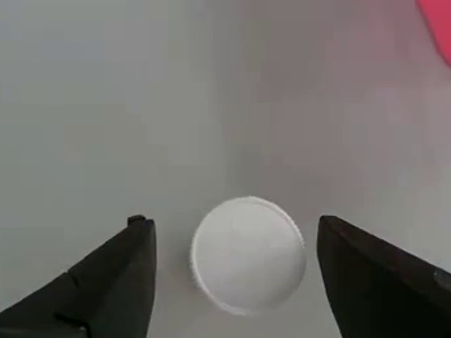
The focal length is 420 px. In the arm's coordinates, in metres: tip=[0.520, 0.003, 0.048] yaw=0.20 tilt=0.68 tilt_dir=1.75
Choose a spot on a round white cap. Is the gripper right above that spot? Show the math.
Round white cap: pixel (247, 255)
Where the gripper would land: (248, 238)
Gap right in the image ~ -0.001 m
Gap up in the image ~ -0.005 m
Image right, in the arm's axes = (cos(yaw), sin(yaw)) = (cos(0.20), sin(0.20)) = (0.980, 0.199)
Image up, in the arm's axes = (-sin(yaw), cos(yaw)) = (-0.199, 0.980)
Move = gap right * image right + gap up * image up = -0.001 * (0.980, 0.199) + (-0.005) * (-0.199, 0.980) = (0.000, -0.005) m
Target = tip + move = (0.520, 0.003) + (0.000, -0.005) = (0.520, -0.002) m
Distance to move = sqrt(0.000**2 + (-0.005)**2) = 0.005 m
Lined up (within 0.02 m)? 0.005 < 0.02, so yes
